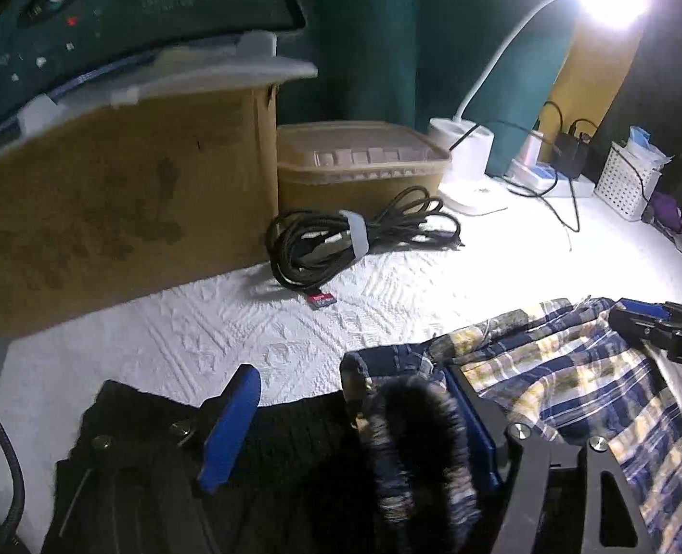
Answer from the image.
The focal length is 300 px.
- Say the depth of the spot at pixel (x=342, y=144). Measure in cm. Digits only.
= 22.4
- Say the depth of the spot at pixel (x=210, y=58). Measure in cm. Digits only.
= 10.1
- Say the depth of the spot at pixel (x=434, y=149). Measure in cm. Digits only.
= 24.5
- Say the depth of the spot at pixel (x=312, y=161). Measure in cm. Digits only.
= 19.8
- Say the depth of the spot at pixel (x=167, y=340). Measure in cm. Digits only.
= 14.9
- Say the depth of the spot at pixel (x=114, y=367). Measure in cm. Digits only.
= 13.1
